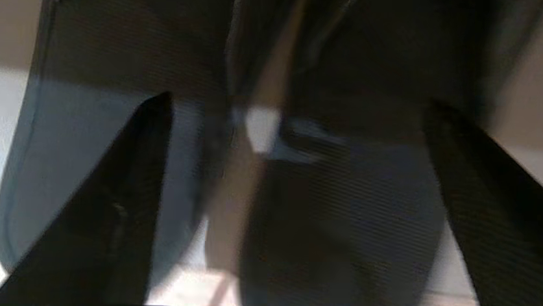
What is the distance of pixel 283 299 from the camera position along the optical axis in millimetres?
164

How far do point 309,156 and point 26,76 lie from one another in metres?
0.12

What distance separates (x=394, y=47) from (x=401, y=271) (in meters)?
0.09

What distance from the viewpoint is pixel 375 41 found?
0.16 meters

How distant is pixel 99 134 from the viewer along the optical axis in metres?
0.15

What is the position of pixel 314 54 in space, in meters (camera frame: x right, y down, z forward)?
(0.017, -0.039, 0.164)

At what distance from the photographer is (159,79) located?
6.07 inches

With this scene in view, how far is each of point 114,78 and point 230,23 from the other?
0.158 ft

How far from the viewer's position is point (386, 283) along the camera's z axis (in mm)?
162

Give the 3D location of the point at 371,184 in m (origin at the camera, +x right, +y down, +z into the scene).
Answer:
(0.038, 0.012, 0.162)

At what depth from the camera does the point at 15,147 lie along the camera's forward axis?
0.543 feet

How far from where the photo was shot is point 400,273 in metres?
0.16

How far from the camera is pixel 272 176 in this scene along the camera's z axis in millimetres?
172

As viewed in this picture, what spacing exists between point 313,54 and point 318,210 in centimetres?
6.1

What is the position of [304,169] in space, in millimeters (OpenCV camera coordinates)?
(13, 6, 167)

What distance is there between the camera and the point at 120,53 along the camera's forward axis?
153 millimetres
